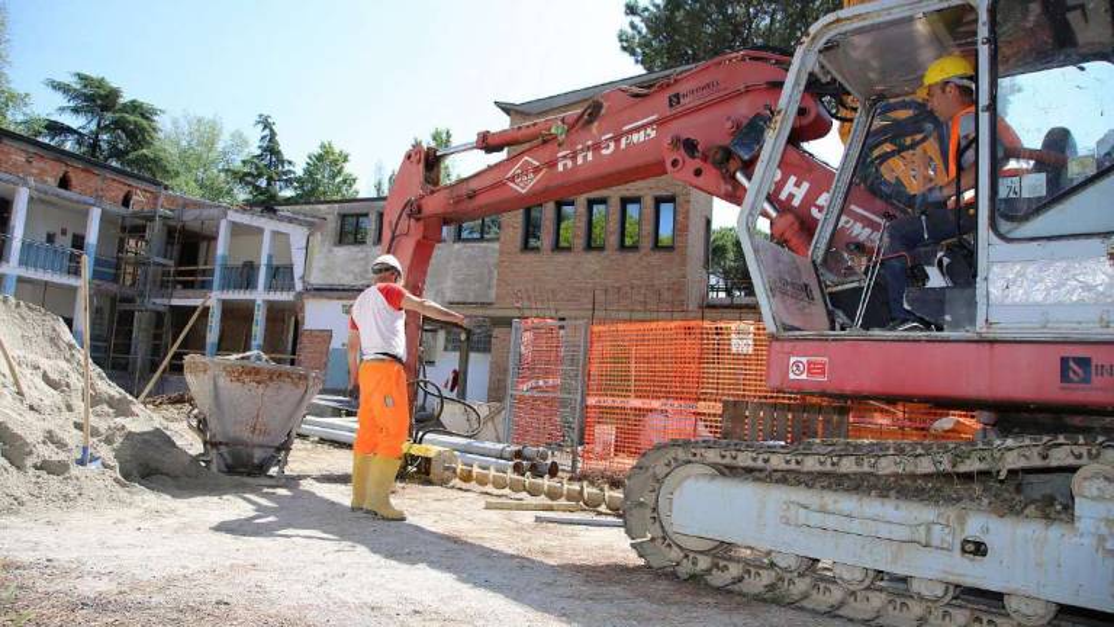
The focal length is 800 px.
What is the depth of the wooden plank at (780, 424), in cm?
752.7
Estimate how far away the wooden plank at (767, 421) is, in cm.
750.8
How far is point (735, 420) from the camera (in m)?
7.60
